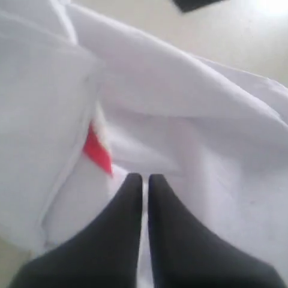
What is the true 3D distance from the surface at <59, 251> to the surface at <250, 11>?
15.6 inches
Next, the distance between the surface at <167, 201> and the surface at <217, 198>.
7.3 inches
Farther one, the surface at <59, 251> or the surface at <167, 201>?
the surface at <167, 201>
